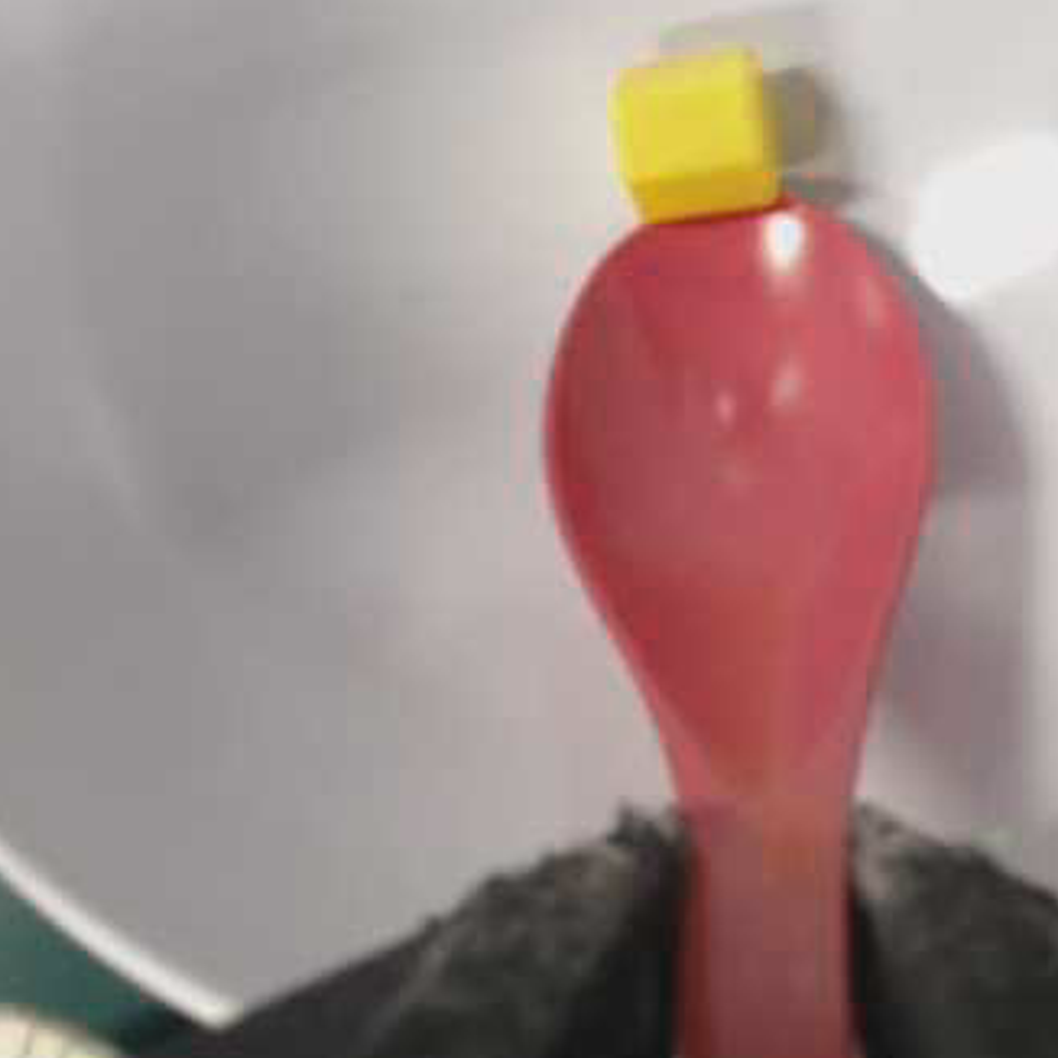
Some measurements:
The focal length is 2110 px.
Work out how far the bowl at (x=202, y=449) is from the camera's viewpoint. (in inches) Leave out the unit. 8.2
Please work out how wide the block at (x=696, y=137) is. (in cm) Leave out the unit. 1.6
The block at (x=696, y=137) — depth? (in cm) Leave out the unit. 19.9
